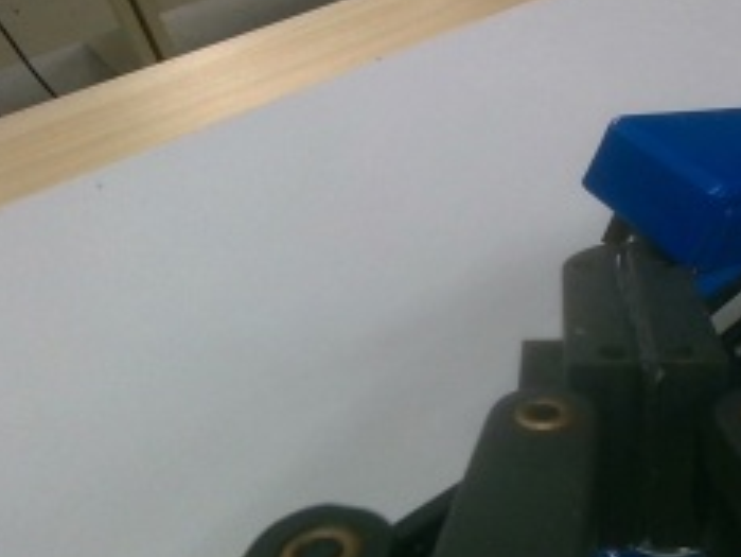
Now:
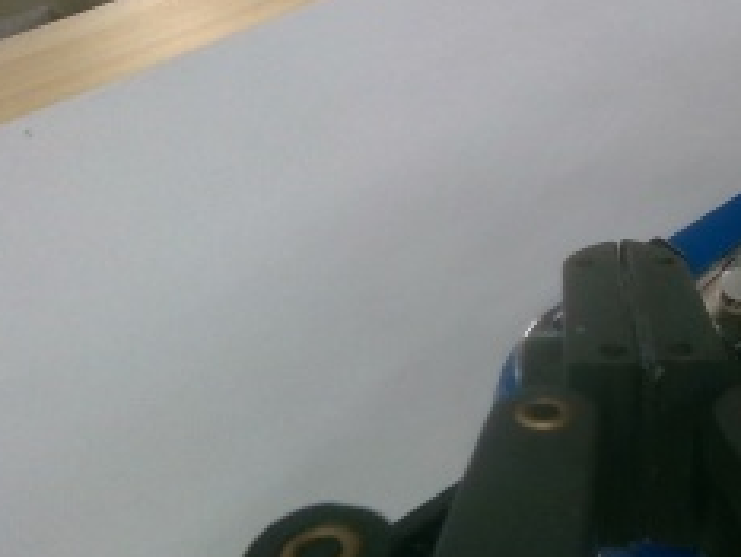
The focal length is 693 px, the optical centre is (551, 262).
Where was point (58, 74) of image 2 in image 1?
[116, 128]
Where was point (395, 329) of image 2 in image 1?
[415, 374]
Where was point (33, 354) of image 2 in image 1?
[101, 386]
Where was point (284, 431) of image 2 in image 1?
[317, 461]
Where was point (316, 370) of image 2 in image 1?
[345, 408]
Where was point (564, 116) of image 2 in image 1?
[570, 183]
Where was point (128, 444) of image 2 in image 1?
[183, 467]
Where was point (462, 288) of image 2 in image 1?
[475, 338]
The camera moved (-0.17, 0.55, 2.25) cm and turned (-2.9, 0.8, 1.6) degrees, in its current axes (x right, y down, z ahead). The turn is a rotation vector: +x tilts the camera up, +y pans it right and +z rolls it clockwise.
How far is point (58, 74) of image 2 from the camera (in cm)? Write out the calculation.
Match in image 1: (116, 128)
Lens distortion: small
With the camera's turn undone = (116, 128) rotated by (2.9, -0.8, -1.6) degrees = (93, 102)
Disparity in x = 93 − 58 = 35 px
Pixels from centre = 93 − 551 = -458 px
Depth = (focal length × move right − pixels from centre × move ahead) ÷ disparity = (693 × (-0.17) − (-458) × 2.25) ÷ 35 = (-117.81 − (-1030.5)) ÷ 35 = 912.69 ÷ 35 = 26.1 cm
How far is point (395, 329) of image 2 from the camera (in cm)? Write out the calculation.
Match in image 1: (415, 374)
Lens distortion: small
With the camera's turn undone = (415, 374) rotated by (2.9, -0.8, -1.6) degrees = (409, 342)
Disparity in x = 409 − 395 = 14 px
Pixels from centre = 409 − 551 = -142 px
Depth = (focal length × move right − pixels from centre × move ahead) ÷ disparity = (693 × (-0.17) − (-142) × 2.25) ÷ 14 = (-117.81 − (-319.5)) ÷ 14 = 201.69 ÷ 14 = 14.4 cm
